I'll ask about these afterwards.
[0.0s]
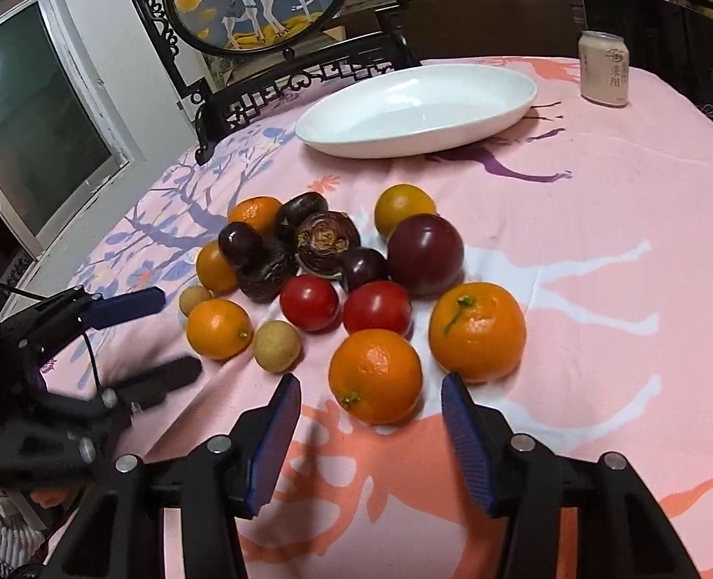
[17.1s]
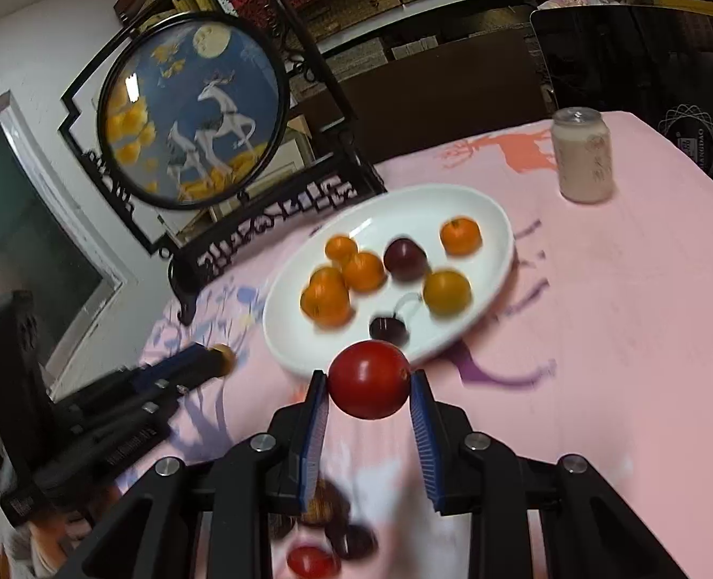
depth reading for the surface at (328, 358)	11.3 in
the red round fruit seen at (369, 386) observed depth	4.5 in
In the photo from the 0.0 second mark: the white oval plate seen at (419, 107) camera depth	13.3 in
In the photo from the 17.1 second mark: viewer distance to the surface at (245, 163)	17.5 in
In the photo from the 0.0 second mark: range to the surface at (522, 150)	9.1 in
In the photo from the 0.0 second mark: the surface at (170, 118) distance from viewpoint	45.5 in
